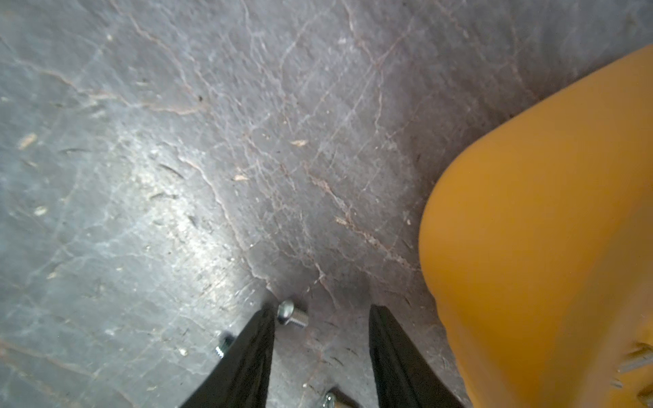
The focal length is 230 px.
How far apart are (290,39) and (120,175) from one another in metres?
0.07

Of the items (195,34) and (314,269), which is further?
(314,269)

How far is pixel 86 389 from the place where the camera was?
0.10 meters

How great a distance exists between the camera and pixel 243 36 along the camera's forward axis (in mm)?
74

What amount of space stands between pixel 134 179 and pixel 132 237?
0.02 metres

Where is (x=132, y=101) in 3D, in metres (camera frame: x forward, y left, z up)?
(0.074, 0.061, 0.029)

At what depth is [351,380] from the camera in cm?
11.3

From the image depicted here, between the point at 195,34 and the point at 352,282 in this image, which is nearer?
the point at 195,34

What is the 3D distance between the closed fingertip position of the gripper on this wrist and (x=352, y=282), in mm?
21

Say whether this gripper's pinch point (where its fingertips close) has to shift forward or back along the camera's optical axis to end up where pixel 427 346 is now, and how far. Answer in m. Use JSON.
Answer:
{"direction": "forward", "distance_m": 0.019}

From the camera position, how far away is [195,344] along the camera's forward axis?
0.10 meters

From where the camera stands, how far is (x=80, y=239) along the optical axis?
0.08 m

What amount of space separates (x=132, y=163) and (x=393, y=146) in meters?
0.09

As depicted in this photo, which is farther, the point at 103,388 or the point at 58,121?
the point at 103,388

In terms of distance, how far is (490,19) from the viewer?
0.08 meters

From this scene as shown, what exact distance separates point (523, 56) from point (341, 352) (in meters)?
0.14

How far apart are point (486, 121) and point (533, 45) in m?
0.03

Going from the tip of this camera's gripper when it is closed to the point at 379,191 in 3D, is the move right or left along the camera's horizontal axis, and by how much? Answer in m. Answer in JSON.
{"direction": "right", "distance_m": 0.023}

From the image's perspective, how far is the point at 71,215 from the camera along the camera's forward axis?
7.9 cm

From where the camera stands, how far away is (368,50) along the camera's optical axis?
0.261 ft

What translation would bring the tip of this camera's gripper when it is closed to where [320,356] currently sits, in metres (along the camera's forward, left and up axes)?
(0.012, 0.001, -0.019)

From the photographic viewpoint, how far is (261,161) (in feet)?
0.27

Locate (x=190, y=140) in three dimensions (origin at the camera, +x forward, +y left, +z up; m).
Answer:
(0.079, 0.045, 0.018)

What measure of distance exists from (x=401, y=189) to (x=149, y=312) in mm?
111

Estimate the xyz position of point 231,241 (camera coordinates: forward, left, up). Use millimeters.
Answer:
(89, 35, -16)
